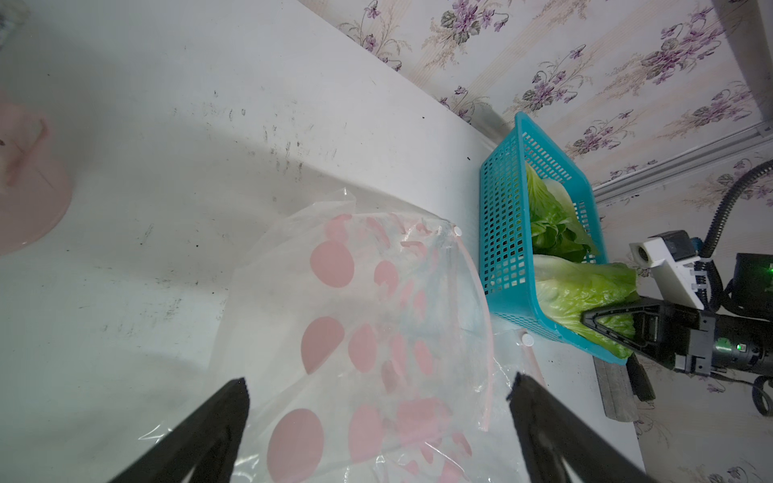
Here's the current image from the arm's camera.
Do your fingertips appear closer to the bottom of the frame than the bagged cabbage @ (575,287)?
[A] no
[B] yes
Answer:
[B] yes
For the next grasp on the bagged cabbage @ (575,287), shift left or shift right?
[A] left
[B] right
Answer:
[B] right
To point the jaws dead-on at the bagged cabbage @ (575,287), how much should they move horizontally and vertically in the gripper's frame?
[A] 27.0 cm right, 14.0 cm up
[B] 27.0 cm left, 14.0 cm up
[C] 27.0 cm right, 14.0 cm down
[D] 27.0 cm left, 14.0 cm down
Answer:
[C] 27.0 cm right, 14.0 cm down
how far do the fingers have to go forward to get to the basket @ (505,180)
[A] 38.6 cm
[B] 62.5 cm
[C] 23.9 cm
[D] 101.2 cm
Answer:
[A] 38.6 cm
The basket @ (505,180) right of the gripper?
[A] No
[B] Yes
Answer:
[B] Yes
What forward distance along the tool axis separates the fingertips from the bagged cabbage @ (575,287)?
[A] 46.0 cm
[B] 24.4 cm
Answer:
[B] 24.4 cm
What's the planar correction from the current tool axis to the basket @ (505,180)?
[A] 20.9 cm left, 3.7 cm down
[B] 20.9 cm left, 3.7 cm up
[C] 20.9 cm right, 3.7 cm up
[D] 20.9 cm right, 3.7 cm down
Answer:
[D] 20.9 cm right, 3.7 cm down
